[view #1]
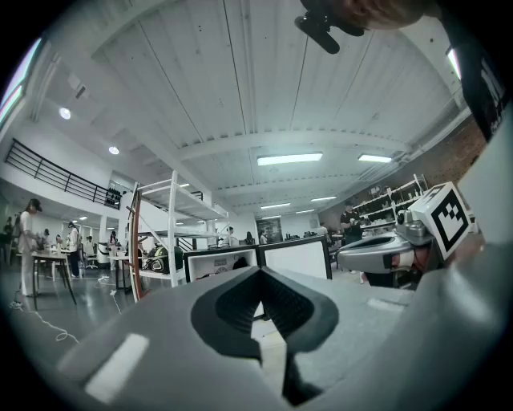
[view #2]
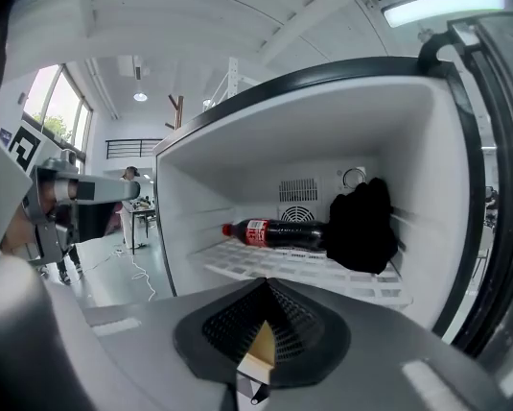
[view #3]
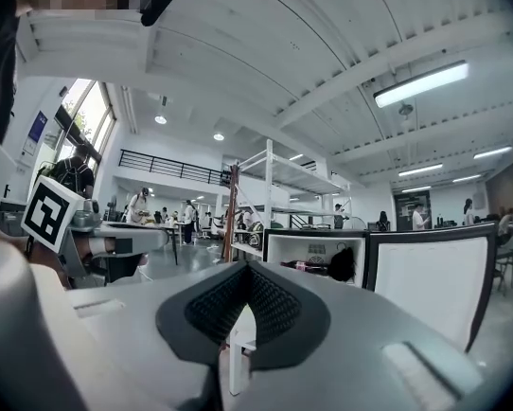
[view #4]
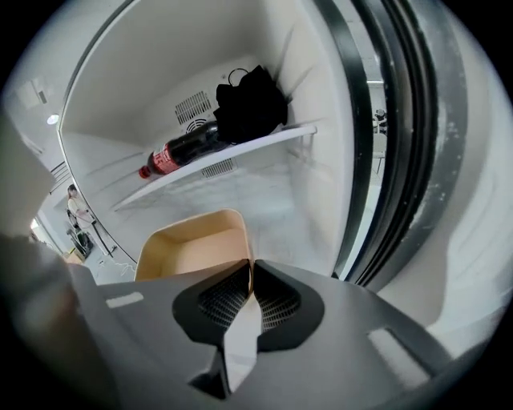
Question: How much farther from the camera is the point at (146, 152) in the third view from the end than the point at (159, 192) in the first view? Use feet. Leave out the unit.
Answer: 12.9

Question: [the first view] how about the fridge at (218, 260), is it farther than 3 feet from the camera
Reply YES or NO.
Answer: NO

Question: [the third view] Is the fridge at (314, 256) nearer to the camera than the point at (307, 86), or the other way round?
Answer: fridge at (314, 256)

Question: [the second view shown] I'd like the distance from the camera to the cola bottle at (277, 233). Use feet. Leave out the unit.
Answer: 0.9

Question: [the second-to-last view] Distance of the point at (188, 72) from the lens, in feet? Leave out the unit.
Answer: 3.8

